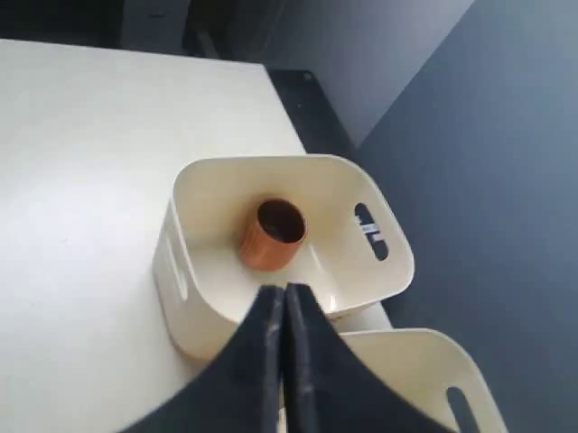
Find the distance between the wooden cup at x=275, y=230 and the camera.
551 millimetres, roughly.
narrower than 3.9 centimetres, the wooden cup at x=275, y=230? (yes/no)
No
